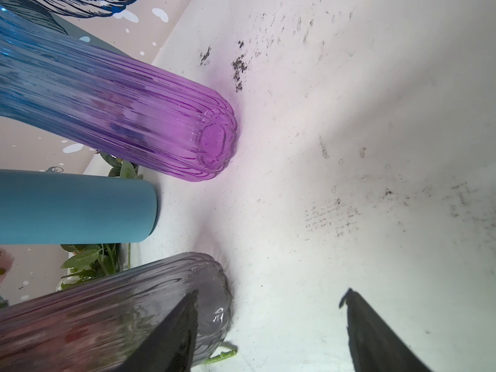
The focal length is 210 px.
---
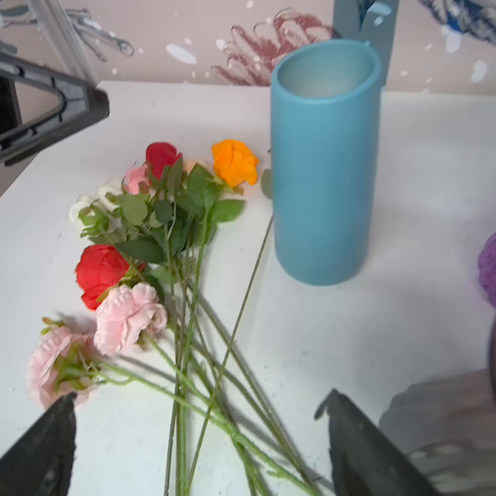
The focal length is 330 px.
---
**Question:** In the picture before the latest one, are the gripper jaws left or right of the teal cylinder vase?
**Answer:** right

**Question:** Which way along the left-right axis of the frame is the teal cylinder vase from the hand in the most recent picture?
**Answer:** right

